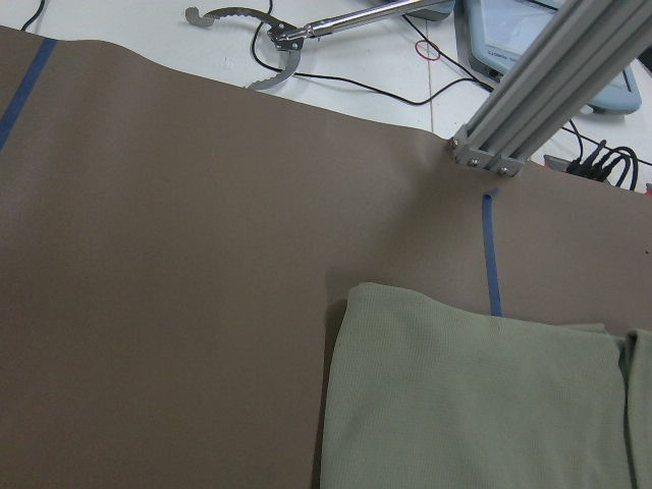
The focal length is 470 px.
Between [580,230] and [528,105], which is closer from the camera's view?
[528,105]

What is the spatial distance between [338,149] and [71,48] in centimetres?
24.1

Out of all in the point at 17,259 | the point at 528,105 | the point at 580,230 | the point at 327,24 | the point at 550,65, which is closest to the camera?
the point at 17,259

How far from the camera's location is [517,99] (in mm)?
389

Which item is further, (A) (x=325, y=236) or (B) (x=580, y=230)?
(B) (x=580, y=230)

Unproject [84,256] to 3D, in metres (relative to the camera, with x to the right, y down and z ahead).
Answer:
(-0.165, 0.006, 0.323)

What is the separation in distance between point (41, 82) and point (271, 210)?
0.210 m

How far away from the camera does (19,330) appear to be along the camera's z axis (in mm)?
292

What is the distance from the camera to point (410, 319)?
0.360 metres

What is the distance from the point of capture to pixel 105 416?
283 mm

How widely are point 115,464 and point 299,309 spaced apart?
149mm

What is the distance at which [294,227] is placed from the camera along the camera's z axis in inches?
14.89

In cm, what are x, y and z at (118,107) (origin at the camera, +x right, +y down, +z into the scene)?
(-16.9, -11.4, 38.5)

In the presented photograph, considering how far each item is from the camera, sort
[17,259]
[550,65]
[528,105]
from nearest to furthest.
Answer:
[17,259]
[550,65]
[528,105]

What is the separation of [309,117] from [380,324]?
20.4 centimetres

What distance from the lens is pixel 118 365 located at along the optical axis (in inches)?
11.74

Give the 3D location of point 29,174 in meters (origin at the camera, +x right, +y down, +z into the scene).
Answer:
(-0.214, -0.052, 0.339)

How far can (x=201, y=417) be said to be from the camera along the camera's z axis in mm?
297

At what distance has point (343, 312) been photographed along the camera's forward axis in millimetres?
357

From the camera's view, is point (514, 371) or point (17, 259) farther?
point (514, 371)

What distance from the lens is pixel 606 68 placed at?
0.353m

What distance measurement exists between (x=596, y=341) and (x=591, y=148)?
38.1cm

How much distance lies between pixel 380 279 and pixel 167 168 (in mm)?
189
